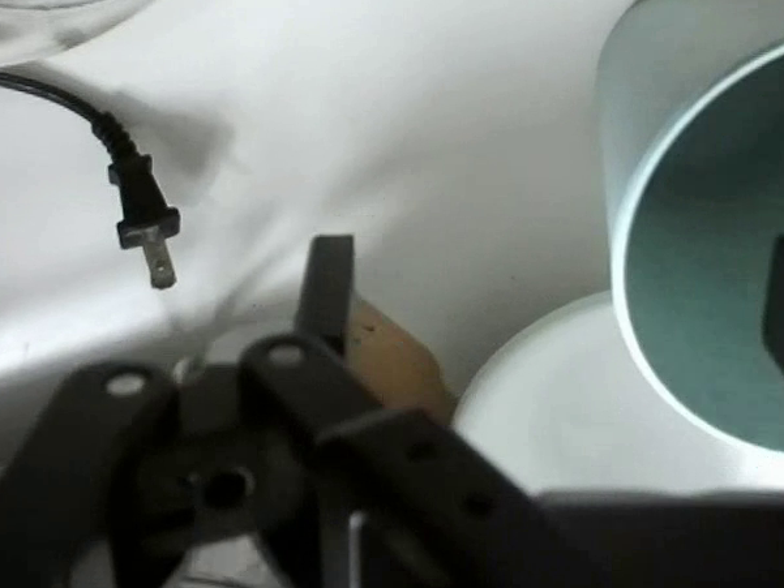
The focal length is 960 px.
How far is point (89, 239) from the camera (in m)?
0.316
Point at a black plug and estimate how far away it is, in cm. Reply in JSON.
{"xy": [148, 227], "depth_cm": 28.1}
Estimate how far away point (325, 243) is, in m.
0.156
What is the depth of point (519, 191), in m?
0.305
